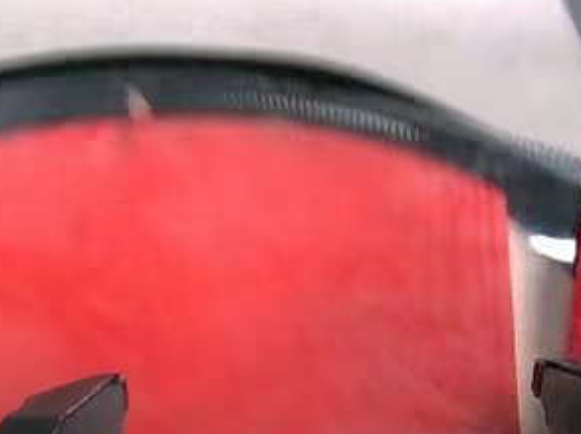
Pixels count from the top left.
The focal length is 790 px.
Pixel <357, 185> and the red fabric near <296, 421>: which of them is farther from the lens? pixel <357, 185>
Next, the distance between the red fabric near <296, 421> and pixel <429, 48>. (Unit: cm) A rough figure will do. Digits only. 12
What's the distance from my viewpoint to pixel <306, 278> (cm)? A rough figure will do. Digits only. 13
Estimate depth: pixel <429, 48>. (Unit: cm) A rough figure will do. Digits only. 20
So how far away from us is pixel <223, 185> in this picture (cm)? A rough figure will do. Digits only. 15
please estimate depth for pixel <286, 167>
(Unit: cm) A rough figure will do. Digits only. 15
